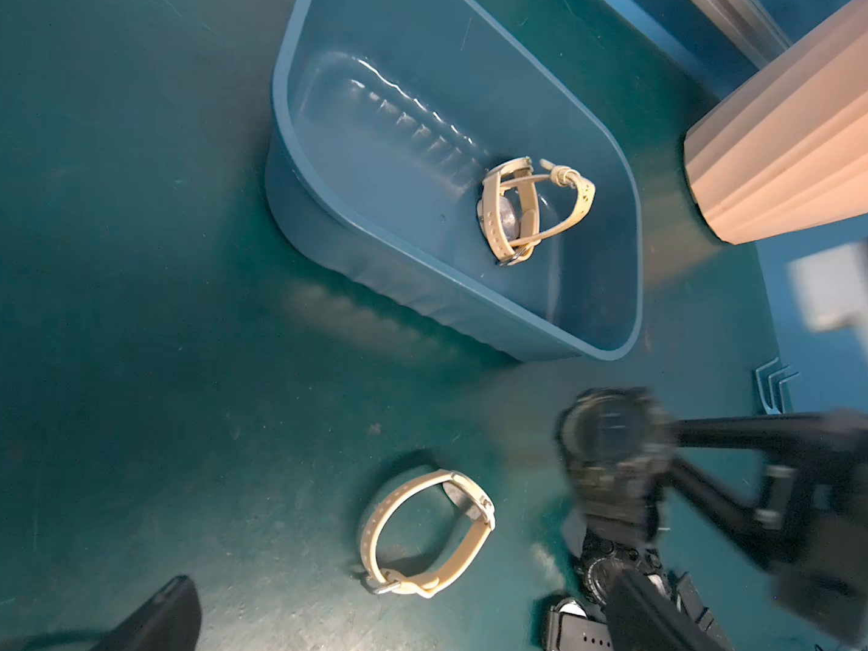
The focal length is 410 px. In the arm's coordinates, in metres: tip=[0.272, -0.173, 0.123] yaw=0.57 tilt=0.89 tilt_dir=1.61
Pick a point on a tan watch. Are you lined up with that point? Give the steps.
Tan watch: pixel (461, 489)
Going straight down, the gripper lands at: (275, 516)
Offset right in the image ≈ 0.090 m
Offset up in the image ≈ 0.009 m
Image right, in the arm's axes = (cos(yaw), sin(yaw)) = (cos(0.57), sin(0.57)) = (0.842, 0.540)
Image up, in the arm's axes = (-sin(yaw), cos(yaw)) = (-0.540, 0.842)
Move = offset right × image right + offset up × image up = 0.090 × (0.842, 0.540) + 0.009 × (-0.540, 0.842) = (0.071, 0.056) m
Goal = tip + move = (0.272, -0.173) + (0.071, 0.056) = (0.343, -0.117) m
Distance to move = √(0.071² + 0.056²) = 0.090 m
Lined up (within 0.02 m)? 0.090 ≥ 0.02, so no
